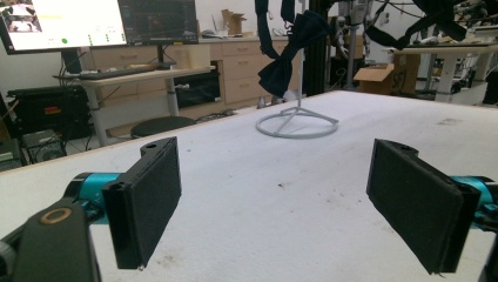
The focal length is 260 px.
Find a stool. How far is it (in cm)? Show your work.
Pixel: (156, 126)
Endpoints: (131, 132), (188, 118)
Size in the image = √((188 - 131)² + (132 - 118)²) = 59 px
Actual size ≈ 29.1 cm
Depth = focal length × actual size / size in the image = 260 × 29.1 / 59 = 128.2 cm
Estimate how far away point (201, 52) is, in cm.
163.9
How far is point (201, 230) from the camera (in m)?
0.195
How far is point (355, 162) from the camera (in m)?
0.293
